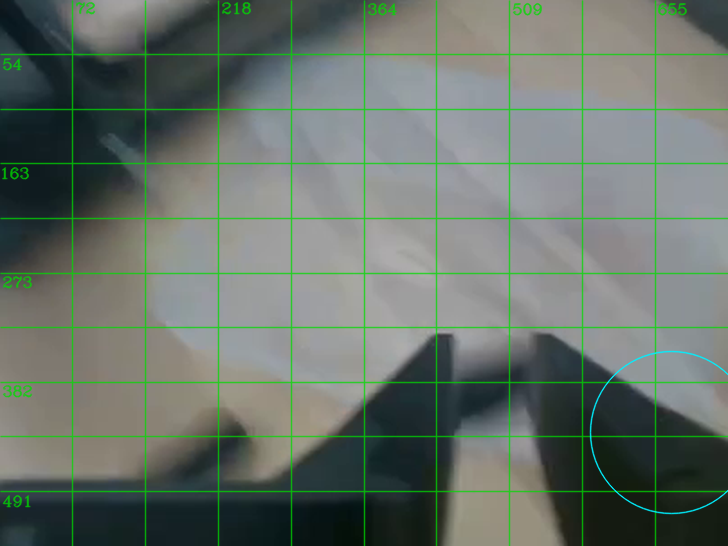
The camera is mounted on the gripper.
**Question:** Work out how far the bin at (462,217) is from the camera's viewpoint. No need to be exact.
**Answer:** Around 29 cm.

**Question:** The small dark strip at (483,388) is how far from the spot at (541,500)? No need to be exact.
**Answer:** Around 5 cm.

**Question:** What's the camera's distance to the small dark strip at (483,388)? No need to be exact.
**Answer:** Around 25 cm.

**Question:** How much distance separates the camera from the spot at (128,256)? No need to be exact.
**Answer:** Around 32 cm.

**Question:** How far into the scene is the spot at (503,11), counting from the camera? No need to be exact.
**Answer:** Around 33 cm.

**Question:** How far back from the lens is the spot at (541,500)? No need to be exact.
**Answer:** Around 24 cm.

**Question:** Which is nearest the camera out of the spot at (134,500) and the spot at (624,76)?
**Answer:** The spot at (134,500).

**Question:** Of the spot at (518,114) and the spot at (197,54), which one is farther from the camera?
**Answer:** The spot at (197,54).

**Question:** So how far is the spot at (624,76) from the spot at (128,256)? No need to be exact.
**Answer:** Around 28 cm.

